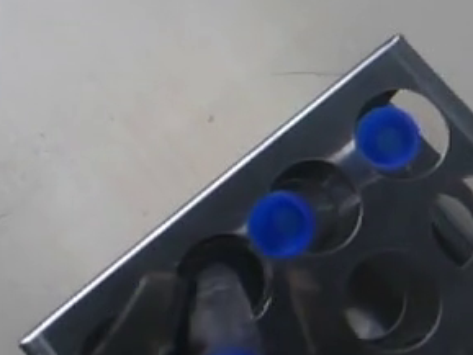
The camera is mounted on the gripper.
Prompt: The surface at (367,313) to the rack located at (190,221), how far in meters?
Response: A string stretched from the surface at (367,313) to the rack located at (190,221) would measure 0.043 meters.

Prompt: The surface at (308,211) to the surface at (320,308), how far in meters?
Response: A string stretched from the surface at (308,211) to the surface at (320,308) would measure 0.042 meters.

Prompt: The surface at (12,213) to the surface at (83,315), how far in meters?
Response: A string stretched from the surface at (12,213) to the surface at (83,315) would measure 0.101 meters.

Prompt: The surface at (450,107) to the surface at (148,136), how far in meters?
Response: A string stretched from the surface at (450,107) to the surface at (148,136) would measure 0.118 meters.

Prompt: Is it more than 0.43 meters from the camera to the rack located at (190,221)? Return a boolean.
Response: false

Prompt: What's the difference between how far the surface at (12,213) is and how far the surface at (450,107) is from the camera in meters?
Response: The depth gap between the surface at (450,107) and the farther surface at (12,213) is 0.087 meters.

